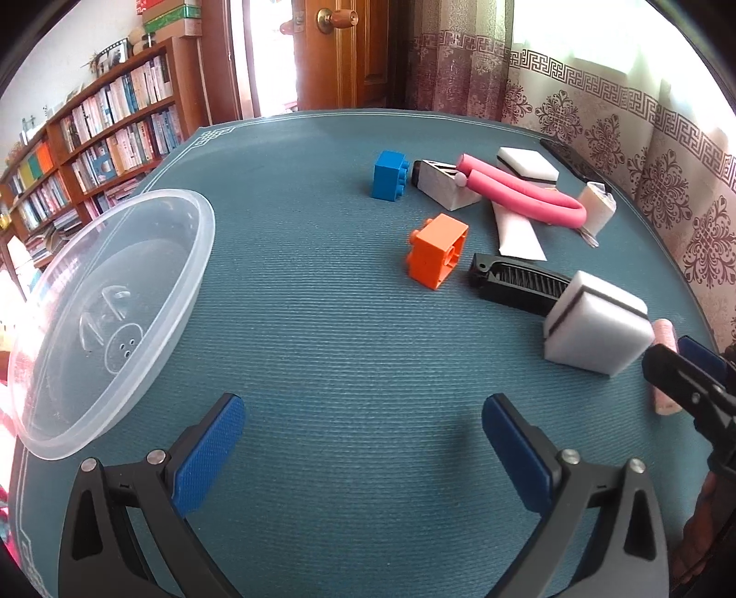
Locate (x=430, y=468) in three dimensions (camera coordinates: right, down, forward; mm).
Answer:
(29, 65, 104)

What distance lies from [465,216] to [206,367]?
0.681 ft

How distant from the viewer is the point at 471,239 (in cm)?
18.8

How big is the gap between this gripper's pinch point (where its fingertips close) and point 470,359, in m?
0.056

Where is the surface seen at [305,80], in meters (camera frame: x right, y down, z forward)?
(-0.120, -0.492, 0.432)

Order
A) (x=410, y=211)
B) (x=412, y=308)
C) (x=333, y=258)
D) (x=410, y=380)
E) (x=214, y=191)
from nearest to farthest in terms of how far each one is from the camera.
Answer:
(x=410, y=380) → (x=412, y=308) → (x=333, y=258) → (x=410, y=211) → (x=214, y=191)

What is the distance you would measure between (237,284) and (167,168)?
0.316 meters

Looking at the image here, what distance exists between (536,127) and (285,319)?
25.34 inches

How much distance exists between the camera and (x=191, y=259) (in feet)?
0.409

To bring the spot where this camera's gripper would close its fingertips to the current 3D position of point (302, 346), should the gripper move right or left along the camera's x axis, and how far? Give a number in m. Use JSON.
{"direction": "left", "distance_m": 0.029}

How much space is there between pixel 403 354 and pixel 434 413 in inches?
1.29

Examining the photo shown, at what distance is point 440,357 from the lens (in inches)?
5.32

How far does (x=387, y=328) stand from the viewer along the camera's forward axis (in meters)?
0.145

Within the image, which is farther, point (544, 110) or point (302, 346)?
point (544, 110)

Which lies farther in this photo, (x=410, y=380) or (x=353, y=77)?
(x=353, y=77)

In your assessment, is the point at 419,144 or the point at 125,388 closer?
the point at 125,388

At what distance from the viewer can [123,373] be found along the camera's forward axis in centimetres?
8.4

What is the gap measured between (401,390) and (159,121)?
4.320 feet

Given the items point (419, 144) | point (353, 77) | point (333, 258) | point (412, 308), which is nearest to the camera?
point (412, 308)

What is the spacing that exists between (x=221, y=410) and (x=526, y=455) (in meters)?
0.105

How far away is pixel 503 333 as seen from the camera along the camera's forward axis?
143 mm

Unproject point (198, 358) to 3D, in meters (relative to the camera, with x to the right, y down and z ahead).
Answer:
(-0.088, 0.023, 0.131)

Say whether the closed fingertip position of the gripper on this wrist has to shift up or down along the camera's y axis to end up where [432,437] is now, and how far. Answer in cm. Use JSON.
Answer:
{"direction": "down", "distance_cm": 1.9}

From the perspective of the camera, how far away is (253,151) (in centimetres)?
29.4

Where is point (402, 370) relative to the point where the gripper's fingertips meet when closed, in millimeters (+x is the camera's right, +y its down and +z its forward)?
(19, -8, 0)

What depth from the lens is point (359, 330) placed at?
14.4 cm

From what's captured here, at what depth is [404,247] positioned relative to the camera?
18.1 centimetres
